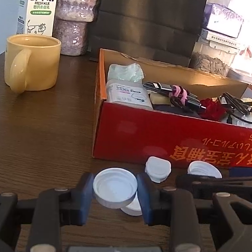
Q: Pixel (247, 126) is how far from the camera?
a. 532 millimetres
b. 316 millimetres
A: b. 316 millimetres
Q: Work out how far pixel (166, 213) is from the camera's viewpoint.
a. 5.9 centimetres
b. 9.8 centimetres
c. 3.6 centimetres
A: b. 9.8 centimetres
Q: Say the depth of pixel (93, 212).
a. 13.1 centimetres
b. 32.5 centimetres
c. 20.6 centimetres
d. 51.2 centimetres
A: c. 20.6 centimetres
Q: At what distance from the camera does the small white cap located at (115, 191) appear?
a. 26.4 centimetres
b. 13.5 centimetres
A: b. 13.5 centimetres
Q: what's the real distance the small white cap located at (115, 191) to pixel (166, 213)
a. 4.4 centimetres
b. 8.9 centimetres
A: a. 4.4 centimetres
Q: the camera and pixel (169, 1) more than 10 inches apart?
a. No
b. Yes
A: b. Yes
